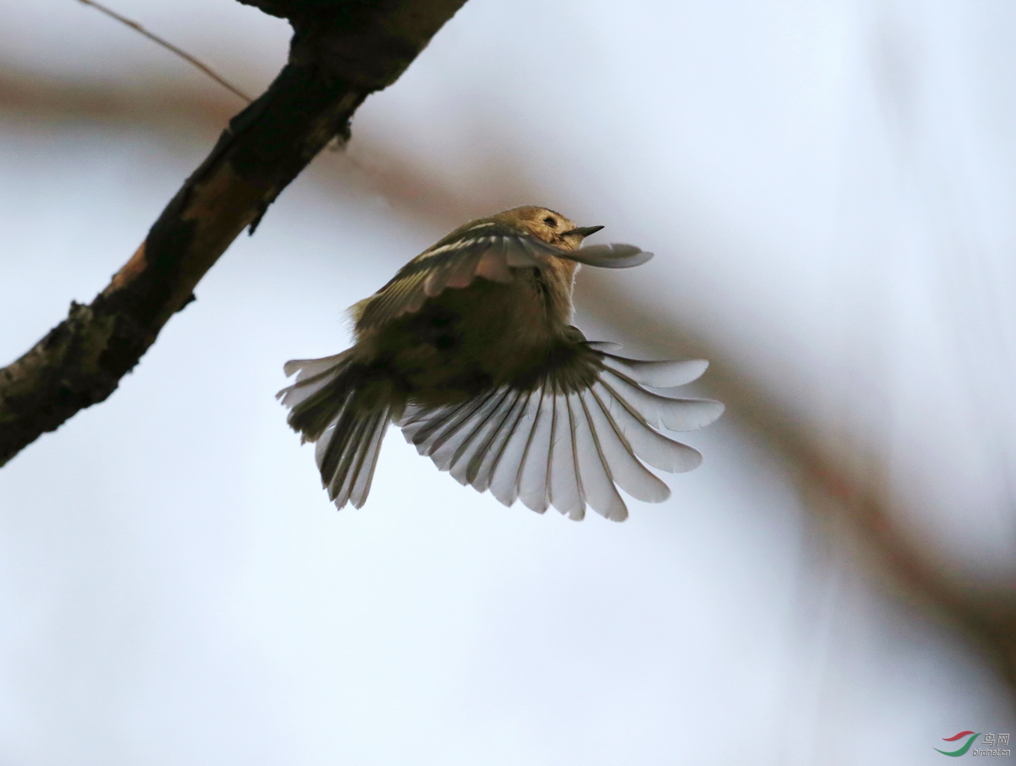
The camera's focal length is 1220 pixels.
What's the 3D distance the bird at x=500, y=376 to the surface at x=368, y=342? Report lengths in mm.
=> It's about 32 mm.
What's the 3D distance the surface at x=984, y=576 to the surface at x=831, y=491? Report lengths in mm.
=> It's about 54 mm.
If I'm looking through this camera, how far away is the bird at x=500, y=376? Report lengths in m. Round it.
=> Approximately 0.28 m.
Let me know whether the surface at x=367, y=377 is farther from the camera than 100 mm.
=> Yes
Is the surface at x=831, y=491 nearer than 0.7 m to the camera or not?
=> Yes
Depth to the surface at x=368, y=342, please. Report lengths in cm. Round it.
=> Roughly 26 cm from the viewpoint.
